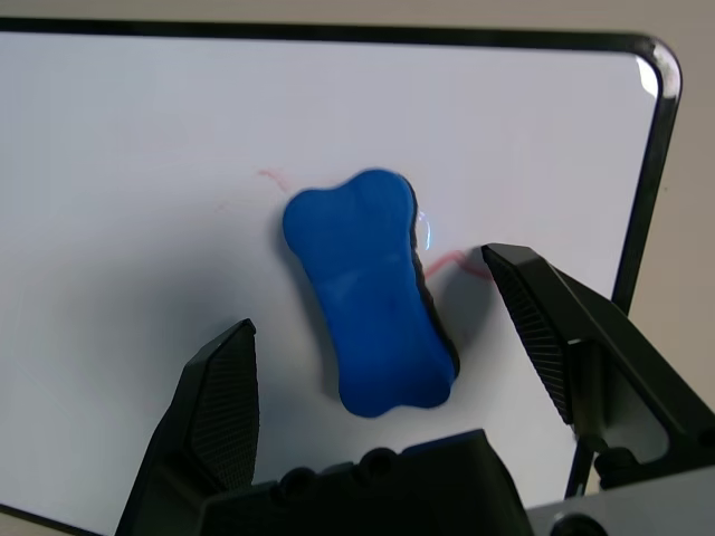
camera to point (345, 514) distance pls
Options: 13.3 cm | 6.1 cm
6.1 cm
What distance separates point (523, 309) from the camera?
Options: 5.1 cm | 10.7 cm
10.7 cm
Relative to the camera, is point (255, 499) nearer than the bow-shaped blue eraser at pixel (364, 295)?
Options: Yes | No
Yes
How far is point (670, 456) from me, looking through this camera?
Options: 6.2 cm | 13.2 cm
6.2 cm
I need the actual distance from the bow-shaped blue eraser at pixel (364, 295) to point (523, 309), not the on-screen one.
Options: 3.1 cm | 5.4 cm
5.4 cm
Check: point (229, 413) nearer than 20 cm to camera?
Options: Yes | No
Yes
